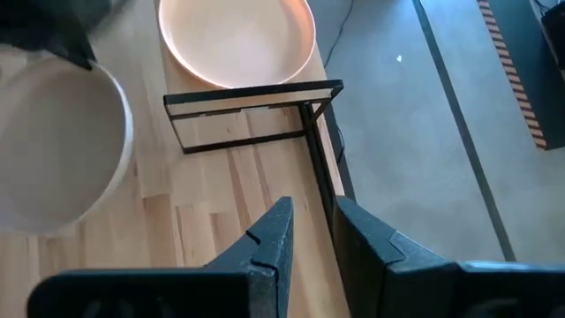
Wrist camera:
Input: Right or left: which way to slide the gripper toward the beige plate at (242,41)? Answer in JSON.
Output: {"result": "left"}
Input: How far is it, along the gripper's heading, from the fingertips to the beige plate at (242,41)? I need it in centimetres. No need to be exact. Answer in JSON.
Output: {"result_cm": 29}
